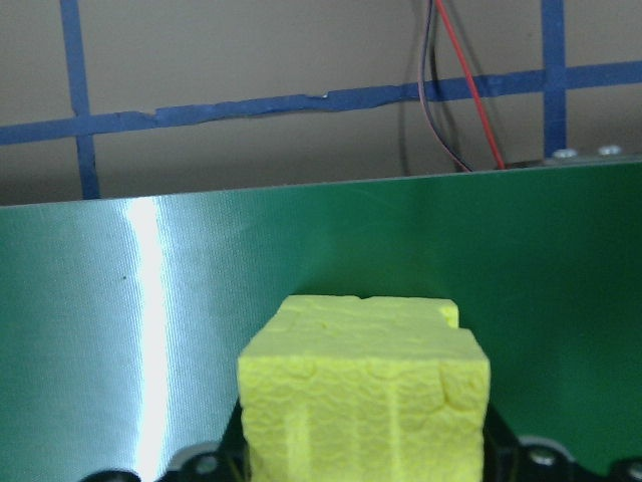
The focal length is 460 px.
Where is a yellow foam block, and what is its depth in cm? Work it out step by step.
Location: (362, 391)
Endpoints: (240, 389), (488, 389)
Apparent span = 488 - 240 = 248 px
True span: about 6.1 cm
Depth = focal length * true span / apparent span = 460 * 6.1 / 248 = 11.3 cm
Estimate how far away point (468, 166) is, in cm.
22.6
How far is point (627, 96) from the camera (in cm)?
21.3
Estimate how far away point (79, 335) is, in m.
0.18
